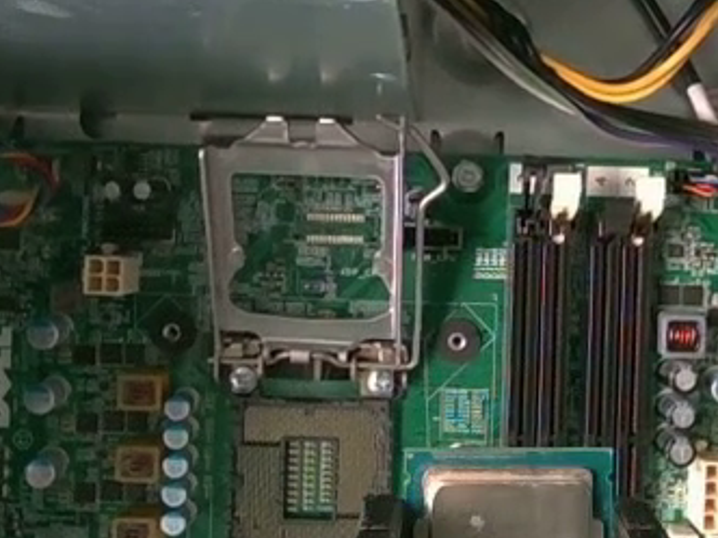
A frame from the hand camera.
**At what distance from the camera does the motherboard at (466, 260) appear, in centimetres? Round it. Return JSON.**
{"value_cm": 22}

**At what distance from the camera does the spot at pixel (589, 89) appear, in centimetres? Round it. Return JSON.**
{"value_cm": 20}

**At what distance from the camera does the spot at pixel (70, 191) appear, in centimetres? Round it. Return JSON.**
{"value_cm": 23}

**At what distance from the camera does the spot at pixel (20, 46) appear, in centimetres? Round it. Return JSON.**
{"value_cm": 14}

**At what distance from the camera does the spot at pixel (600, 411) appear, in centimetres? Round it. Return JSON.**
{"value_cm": 22}

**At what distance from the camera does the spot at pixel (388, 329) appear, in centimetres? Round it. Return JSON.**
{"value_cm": 22}

